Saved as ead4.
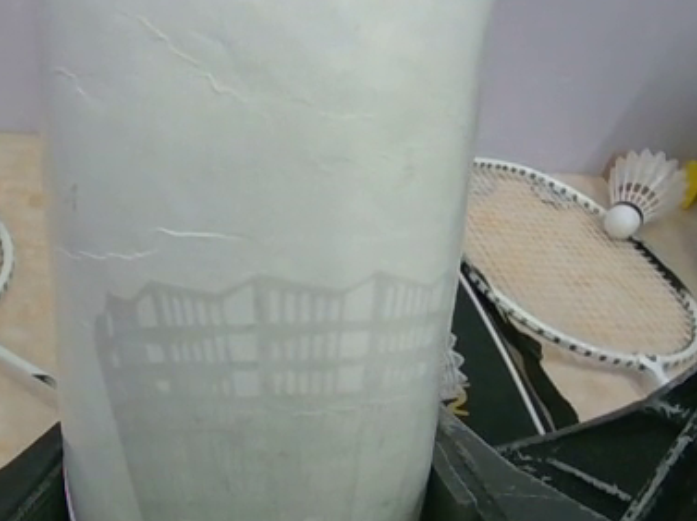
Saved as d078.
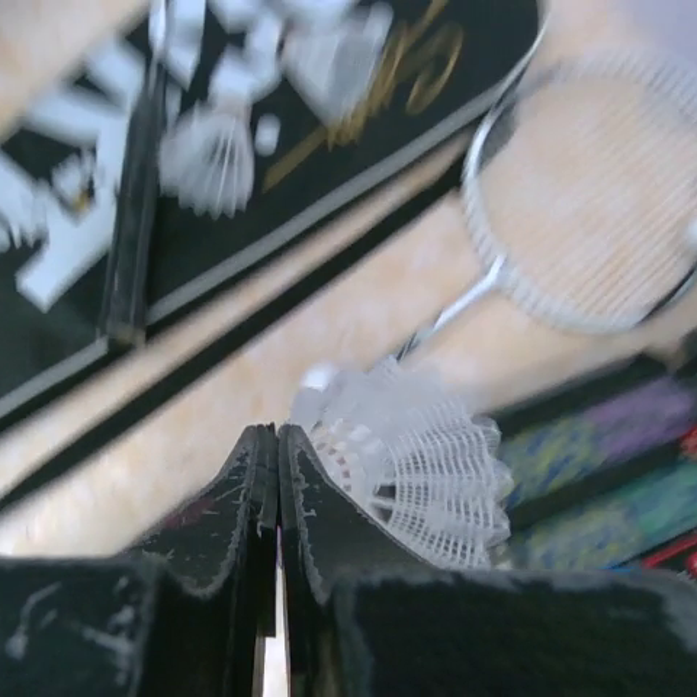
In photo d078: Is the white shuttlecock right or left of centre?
Left
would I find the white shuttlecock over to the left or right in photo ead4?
Right
